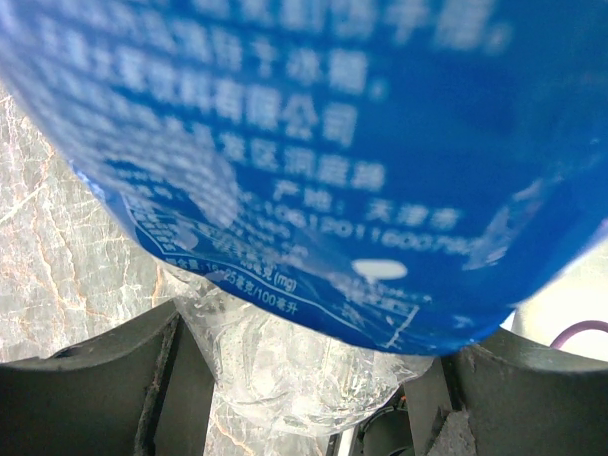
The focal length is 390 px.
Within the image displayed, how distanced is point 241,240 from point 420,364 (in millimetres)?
55

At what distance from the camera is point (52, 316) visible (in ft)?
1.154

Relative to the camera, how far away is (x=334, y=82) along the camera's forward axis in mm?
41

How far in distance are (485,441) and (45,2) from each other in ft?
0.302

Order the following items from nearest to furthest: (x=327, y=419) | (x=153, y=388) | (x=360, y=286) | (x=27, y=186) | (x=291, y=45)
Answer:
(x=291, y=45) < (x=360, y=286) < (x=153, y=388) < (x=327, y=419) < (x=27, y=186)

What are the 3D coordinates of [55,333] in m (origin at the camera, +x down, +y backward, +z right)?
(0.094, -0.353, -0.221)

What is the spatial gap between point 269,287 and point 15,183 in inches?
14.35

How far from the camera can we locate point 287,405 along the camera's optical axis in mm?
111

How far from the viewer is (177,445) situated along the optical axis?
96mm

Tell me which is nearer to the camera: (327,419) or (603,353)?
(327,419)

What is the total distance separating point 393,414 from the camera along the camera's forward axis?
32.7cm

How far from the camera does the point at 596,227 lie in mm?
47

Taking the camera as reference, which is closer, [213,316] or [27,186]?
[213,316]

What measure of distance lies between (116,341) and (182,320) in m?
0.021

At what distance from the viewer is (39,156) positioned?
0.338 meters

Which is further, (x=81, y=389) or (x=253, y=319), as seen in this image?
(x=253, y=319)

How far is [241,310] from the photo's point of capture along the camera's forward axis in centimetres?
9.9

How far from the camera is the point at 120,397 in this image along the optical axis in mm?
71

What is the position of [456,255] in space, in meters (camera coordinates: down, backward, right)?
(0.004, -0.053, 0.021)

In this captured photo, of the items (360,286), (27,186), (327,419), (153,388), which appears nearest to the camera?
(360,286)

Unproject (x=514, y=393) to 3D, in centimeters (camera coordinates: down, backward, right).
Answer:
(2.6, -6.0, 3.3)
